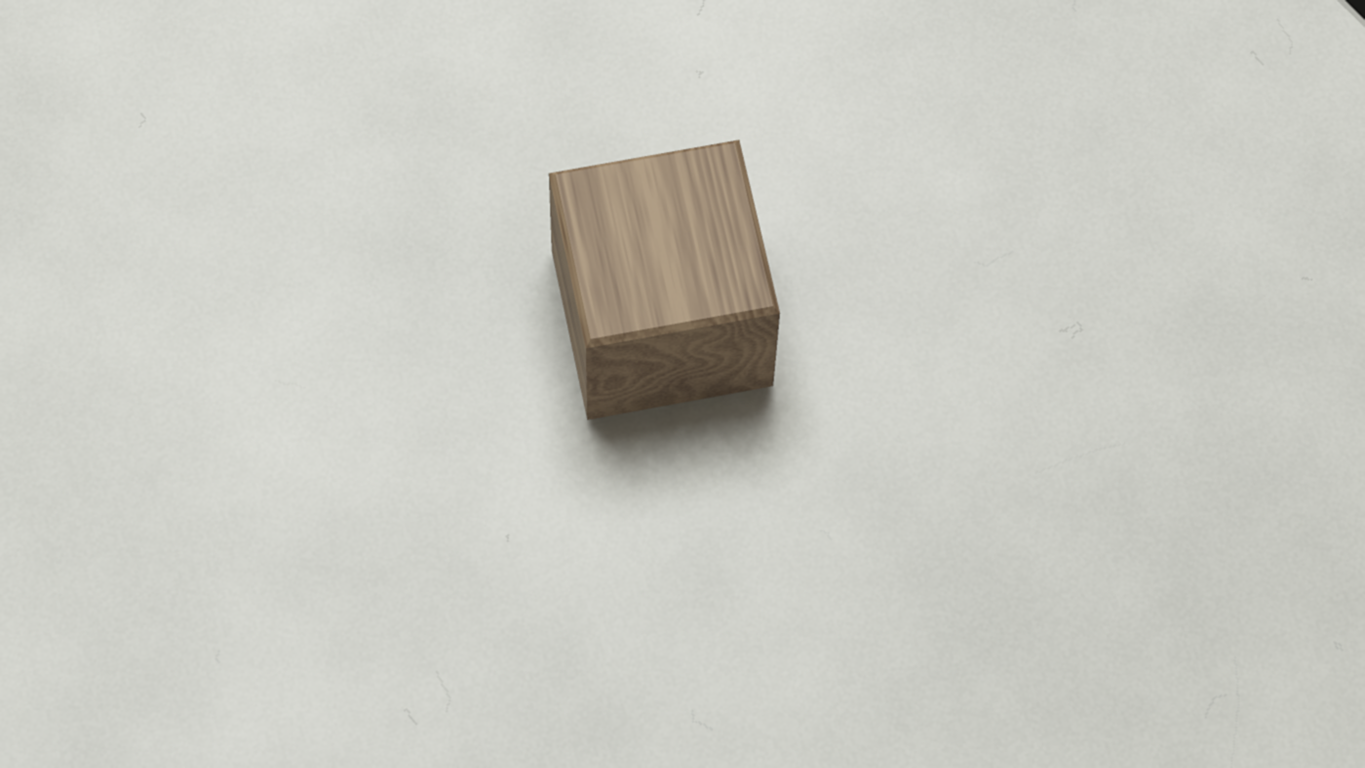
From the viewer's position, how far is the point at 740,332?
0.584m

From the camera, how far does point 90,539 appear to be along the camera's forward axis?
59.5 cm

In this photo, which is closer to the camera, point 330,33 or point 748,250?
point 748,250

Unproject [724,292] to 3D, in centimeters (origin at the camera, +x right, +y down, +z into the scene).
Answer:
(0.6, -1.4, 58.0)

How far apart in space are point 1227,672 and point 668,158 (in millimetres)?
115

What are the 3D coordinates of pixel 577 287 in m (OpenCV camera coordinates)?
(-0.016, -0.014, 0.581)

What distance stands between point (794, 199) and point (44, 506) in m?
0.127

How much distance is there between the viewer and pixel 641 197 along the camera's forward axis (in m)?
0.586

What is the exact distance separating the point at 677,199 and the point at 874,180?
4.7 centimetres

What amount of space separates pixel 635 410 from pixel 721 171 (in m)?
0.041

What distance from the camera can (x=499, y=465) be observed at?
1.971 feet

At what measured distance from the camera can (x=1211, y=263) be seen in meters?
0.616

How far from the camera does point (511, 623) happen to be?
23.25 inches

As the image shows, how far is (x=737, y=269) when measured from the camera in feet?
1.909

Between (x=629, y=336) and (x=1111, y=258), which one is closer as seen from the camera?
(x=629, y=336)

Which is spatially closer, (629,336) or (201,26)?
(629,336)

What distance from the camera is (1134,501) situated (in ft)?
1.968
